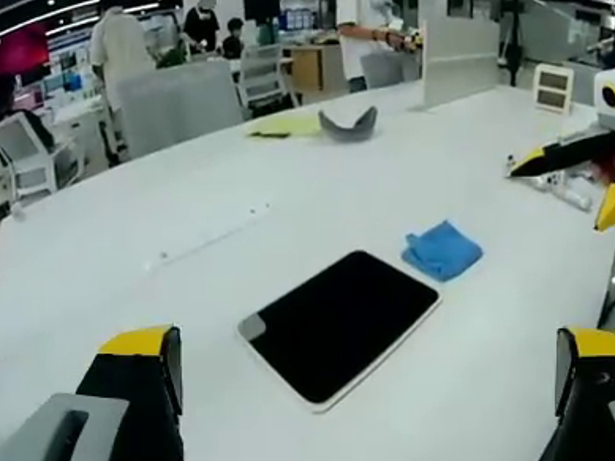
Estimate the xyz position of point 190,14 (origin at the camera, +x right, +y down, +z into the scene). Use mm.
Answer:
(-1567, -2552, 3343)

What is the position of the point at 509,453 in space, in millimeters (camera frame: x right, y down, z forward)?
(183, 234, 234)

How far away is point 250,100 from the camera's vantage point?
300.6cm

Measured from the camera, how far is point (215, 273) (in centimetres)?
52.1

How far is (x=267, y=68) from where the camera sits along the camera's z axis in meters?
3.02

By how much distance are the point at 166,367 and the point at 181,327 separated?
37.7 cm

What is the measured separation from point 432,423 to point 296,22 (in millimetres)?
6087

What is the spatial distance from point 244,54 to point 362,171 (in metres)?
2.65

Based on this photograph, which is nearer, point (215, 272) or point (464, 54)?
point (215, 272)

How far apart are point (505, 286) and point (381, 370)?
22.2 centimetres

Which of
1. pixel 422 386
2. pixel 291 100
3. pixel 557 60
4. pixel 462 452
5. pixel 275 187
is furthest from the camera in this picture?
pixel 557 60

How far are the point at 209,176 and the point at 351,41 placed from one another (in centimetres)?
119.3

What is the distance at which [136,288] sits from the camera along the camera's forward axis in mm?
500

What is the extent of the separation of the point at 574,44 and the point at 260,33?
5.04 meters

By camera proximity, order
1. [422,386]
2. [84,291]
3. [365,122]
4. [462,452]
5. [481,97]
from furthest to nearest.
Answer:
[481,97]
[365,122]
[84,291]
[422,386]
[462,452]

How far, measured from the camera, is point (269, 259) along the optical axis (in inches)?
21.12

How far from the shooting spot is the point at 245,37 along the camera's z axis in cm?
369.1

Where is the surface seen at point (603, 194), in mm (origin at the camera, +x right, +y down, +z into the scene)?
(678, -58, 552)

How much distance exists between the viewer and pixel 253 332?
0.41 meters

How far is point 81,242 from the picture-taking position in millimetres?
622

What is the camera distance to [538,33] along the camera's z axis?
3.88 m

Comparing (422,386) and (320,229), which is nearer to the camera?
(422,386)

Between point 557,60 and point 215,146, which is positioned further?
point 557,60
